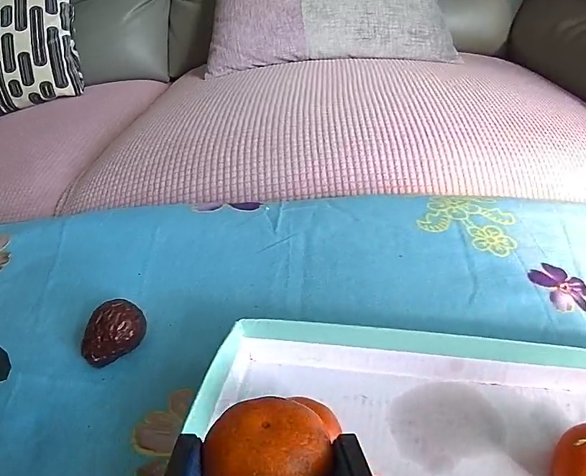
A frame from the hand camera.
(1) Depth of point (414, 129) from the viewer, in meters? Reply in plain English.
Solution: Point (414, 129) sits 0.445 metres from the camera.
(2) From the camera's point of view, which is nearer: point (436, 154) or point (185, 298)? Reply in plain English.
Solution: Comparing how far point (436, 154) and point (185, 298) are from the camera, the nearer is point (185, 298).
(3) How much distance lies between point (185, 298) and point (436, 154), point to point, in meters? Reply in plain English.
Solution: Point (185, 298) and point (436, 154) sit about 0.280 metres from each other.
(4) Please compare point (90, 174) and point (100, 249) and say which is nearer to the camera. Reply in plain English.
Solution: Of point (90, 174) and point (100, 249), the camera is closer to point (100, 249).
